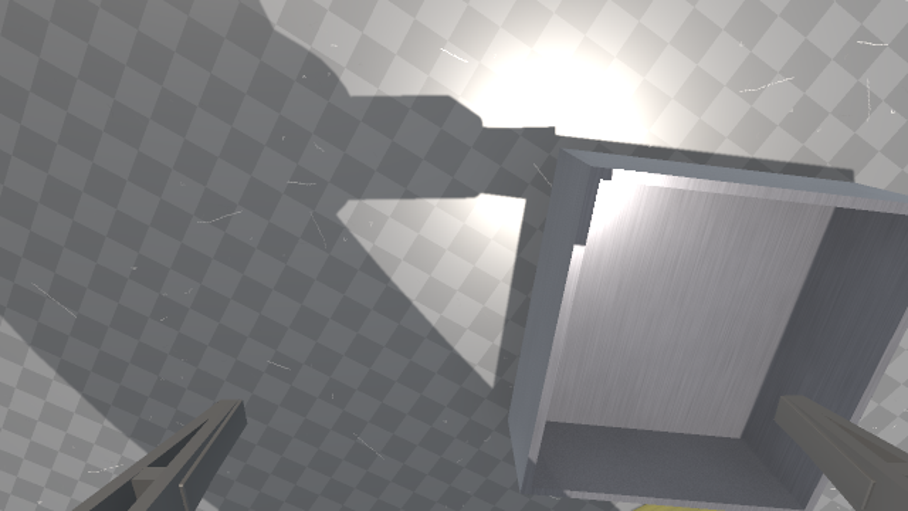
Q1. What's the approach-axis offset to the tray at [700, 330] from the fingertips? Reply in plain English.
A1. Roughly 126 millimetres ahead of the tips.

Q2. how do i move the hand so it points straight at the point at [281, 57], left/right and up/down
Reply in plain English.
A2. The offset is 81 millimetres to the left and 72 millimetres up.

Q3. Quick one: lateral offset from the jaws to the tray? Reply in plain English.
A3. It's 109 millimetres to the right.

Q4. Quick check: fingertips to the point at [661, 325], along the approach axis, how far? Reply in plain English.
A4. 126 millimetres ahead.

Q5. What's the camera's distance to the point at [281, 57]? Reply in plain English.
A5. I'd estimate 185 millimetres.

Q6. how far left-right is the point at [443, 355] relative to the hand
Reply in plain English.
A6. That's 17 millimetres to the left.

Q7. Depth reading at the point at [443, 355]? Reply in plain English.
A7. It's roughly 234 millimetres from the lens.

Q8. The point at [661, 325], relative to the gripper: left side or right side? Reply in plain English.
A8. Confirmed: right.

